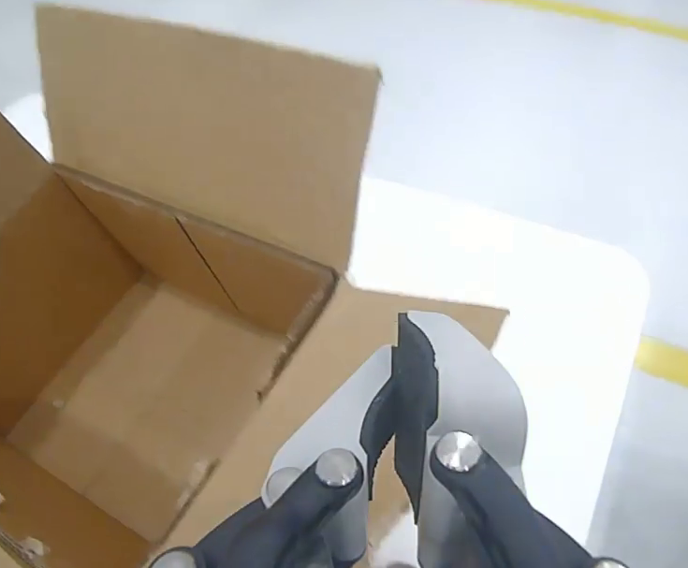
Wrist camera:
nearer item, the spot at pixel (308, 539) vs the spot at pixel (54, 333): spot at pixel (308, 539)
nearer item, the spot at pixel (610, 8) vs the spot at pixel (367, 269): spot at pixel (367, 269)
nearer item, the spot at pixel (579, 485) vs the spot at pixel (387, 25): spot at pixel (579, 485)
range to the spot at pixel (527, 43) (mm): 1797
